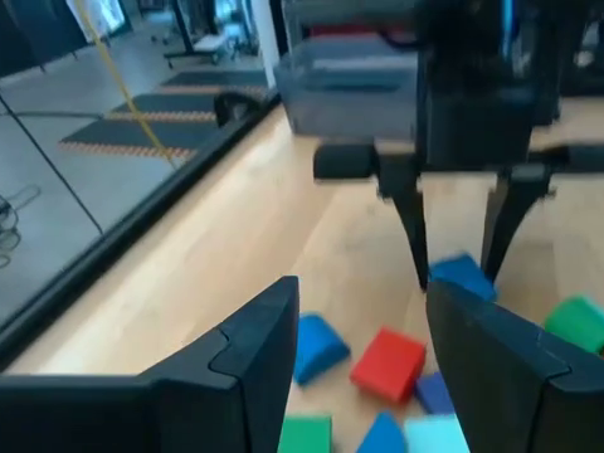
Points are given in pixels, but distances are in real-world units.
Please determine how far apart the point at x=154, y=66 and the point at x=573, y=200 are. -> roughly 475.6 cm
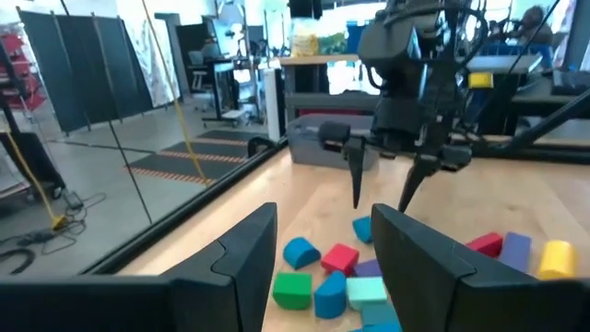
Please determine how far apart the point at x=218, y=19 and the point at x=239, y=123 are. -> roughly 147.6 cm
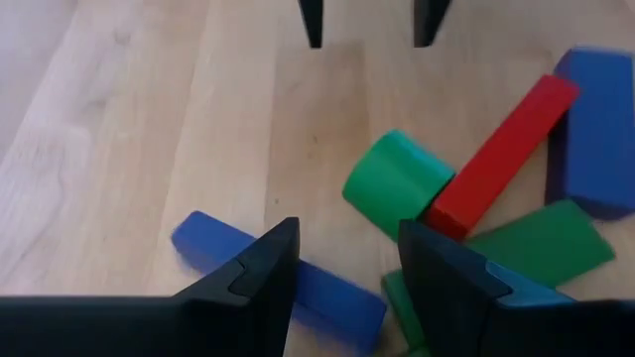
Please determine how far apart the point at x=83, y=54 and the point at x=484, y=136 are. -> roughly 22.7 cm
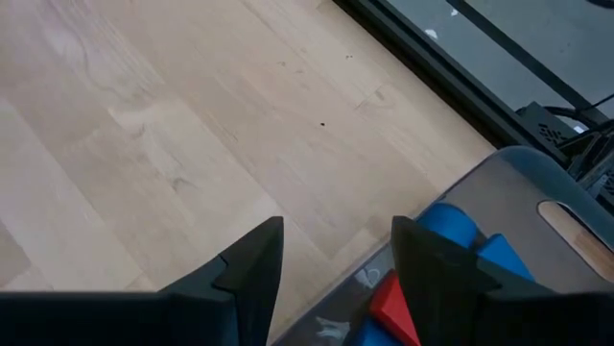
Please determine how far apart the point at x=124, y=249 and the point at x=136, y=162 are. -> roughly 6.0 cm
